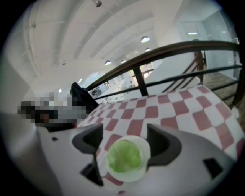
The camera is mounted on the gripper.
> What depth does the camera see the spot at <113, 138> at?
219 millimeters
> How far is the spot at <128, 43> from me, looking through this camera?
3829 millimeters
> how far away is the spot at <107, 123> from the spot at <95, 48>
4829 millimeters
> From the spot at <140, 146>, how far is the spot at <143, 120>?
116 millimeters
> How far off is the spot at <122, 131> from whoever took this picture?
239 millimeters
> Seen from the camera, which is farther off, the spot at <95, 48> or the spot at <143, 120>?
the spot at <95, 48>
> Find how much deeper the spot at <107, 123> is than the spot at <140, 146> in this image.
183 millimeters
